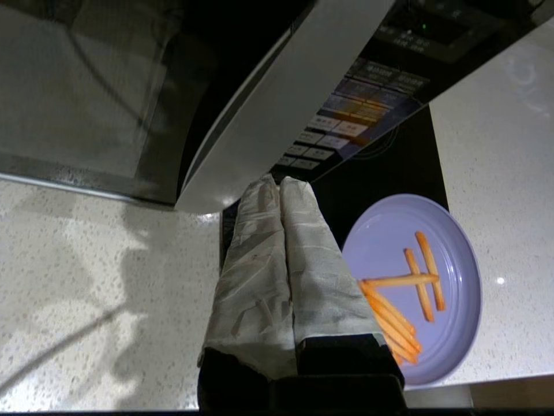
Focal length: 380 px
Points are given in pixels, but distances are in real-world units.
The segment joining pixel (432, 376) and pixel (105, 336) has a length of 13 inches.
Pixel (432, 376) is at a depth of 16 inches.
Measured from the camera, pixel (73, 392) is 10 inches away.
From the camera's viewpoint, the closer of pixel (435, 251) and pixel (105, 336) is pixel (105, 336).
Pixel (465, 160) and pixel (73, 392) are 22 inches apart.
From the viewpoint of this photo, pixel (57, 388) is 10 inches away.
